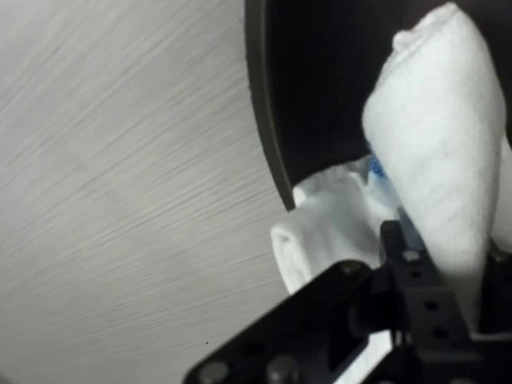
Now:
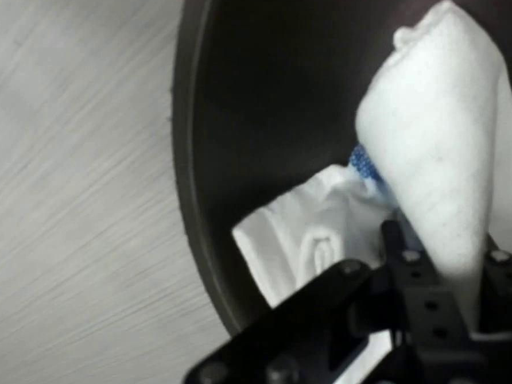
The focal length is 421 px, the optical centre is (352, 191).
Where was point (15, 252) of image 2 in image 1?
[46, 142]
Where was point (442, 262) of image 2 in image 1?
moved
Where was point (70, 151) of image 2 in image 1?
[108, 23]
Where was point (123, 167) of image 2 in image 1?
[164, 42]
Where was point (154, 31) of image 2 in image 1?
out of view
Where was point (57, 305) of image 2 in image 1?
[88, 200]
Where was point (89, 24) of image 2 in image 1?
out of view
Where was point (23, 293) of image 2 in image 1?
[53, 187]
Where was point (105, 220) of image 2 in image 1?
[142, 104]
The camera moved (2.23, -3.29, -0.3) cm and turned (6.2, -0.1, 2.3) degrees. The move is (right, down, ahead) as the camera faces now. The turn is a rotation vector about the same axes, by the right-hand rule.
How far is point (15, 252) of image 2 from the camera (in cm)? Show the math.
In image 1: (46, 142)
Lens distortion: small
With the camera's turn undone = (46, 142) rotated by (-6.2, 0.1, -2.3) degrees = (48, 200)
Disparity in y = 200 − 252 = -52 px
Pixels from centre = 200 − 191 = 9 px
Depth = (focal length × move down − pixels from centre × move ahead) / disparity = (421 × (-3.29) − 9 × (-0.3)) / (-52) = (-1385.09 − (-2.7)) / (-52) = -1382.39 / (-52) = 26.6 cm
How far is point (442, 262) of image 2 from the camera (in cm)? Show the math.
In image 1: it moved, so can't triangulate
Depth ≈ 13.2 cm
